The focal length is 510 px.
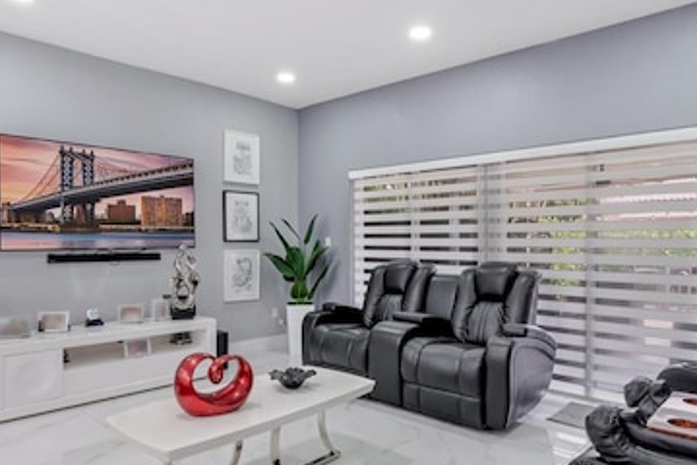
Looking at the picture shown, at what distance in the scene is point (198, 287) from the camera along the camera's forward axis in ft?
17.2

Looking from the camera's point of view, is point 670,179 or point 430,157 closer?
point 670,179

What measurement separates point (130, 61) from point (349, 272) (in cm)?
305

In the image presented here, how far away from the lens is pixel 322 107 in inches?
240

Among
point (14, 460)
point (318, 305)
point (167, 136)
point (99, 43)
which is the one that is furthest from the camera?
point (318, 305)

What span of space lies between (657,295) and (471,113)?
221cm

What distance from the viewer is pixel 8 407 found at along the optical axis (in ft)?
11.9

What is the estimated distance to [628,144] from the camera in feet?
12.4

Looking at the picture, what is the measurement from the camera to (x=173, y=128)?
5.13 meters

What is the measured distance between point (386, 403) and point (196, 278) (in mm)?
2171

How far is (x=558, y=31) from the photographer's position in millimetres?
4000

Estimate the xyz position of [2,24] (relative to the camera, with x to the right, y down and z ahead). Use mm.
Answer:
(-2632, -1588, 3951)

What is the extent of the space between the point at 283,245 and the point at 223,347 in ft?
4.71

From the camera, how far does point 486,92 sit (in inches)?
182

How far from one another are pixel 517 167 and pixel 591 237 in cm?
88

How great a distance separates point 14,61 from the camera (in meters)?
4.16

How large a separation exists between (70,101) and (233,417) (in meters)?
3.47

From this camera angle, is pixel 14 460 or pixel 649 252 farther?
pixel 649 252

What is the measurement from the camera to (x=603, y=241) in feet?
12.8

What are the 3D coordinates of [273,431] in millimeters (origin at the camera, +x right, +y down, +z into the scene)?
(-349, 941, 2406)

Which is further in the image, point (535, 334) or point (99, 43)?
point (99, 43)

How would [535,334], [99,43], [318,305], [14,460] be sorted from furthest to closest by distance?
[318,305] → [99,43] → [535,334] → [14,460]

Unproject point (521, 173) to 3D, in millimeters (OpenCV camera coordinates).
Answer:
(1524, -517, 4409)
